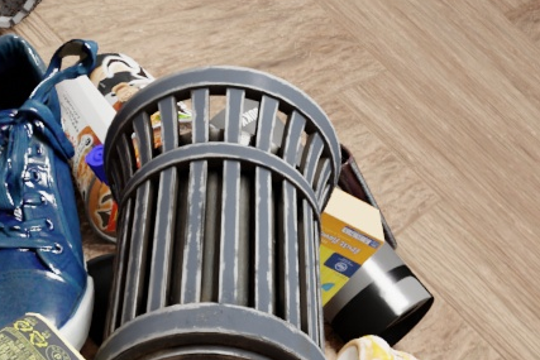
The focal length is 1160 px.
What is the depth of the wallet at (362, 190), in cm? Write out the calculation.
Edges: (340, 145), (392, 246)
True size ≈ 10.6 cm
Size in pixels = √((392 − 340)² + (246 − 145)²) = 114 px
Distance from the camera = focal length × true size ÷ size in pixels = 1160 × 10.6 ÷ 114 = 107.9 cm
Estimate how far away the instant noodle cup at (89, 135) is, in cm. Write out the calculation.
Edges: (133, 58), (91, 230)
True size ≈ 14.2 cm
Size in pixels = √((133 − 91)² + (230 − 58)²) = 177 px
Distance from the camera = focal length × true size ÷ size in pixels = 1160 × 14.2 ÷ 177 = 93.1 cm
